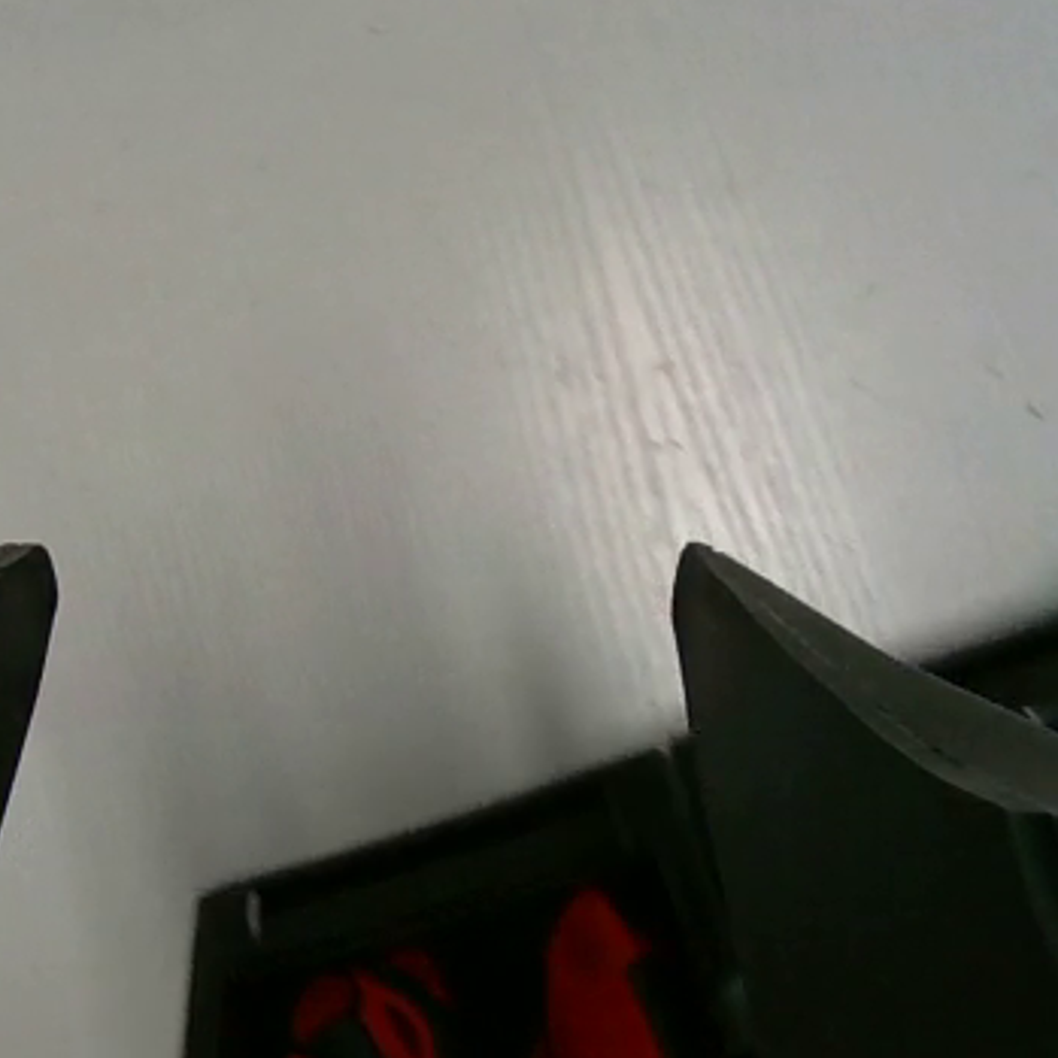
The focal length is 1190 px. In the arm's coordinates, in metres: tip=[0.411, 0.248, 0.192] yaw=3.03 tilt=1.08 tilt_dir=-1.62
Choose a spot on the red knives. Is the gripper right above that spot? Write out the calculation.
Red knives: pixel (577, 1011)
Where the gripper would land: (458, 629)
Gap right in the picture ≈ 0.030 m
Gap up in the picture ≈ -0.086 m
Picture right, in the arm's axes = (cos(yaw), sin(yaw)) = (cos(3.03), sin(3.03)) = (-0.994, 0.111)
Picture up, in the arm's axes = (-sin(yaw), cos(yaw)) = (-0.111, -0.994)
Move = gap right × picture right + gap up × picture up = 0.030 × (-0.994, 0.111) + (-0.086) × (-0.111, -0.994) = (-0.020, 0.089) m
New position = tip + move = (0.411, 0.248) + (-0.020, 0.089) = (0.391, 0.337) m
Distance to move = √((-0.020)² + 0.089²) = 0.091 m
Lined up (within 0.02 m)? 0.091 ≥ 0.02, so no
